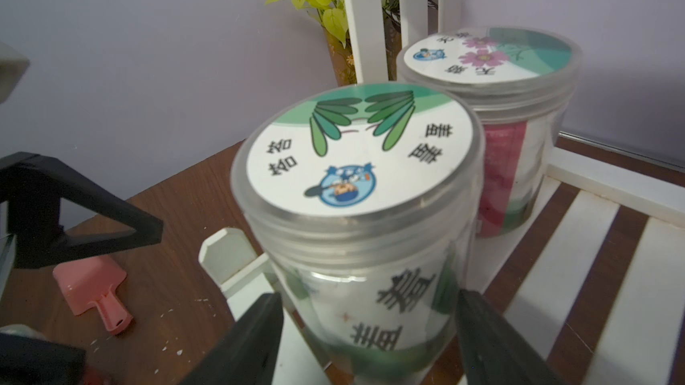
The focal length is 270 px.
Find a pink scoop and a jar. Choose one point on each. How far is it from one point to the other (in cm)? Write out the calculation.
Pink scoop: pixel (88, 278), depth ≈ 31.5 cm
Jar: pixel (358, 174), depth ≈ 8.5 cm
Gap in the image plane ≈ 34.4 cm
Depth gap = 31.5 - 8.5 = 23.0 cm
Straight-line distance = √(gap in the image plane² + depth gap²) = √(34.4² + 23.0²) = 41.4 cm
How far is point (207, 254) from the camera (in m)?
0.129
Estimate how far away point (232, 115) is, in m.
0.595
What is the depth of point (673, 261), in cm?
13.2
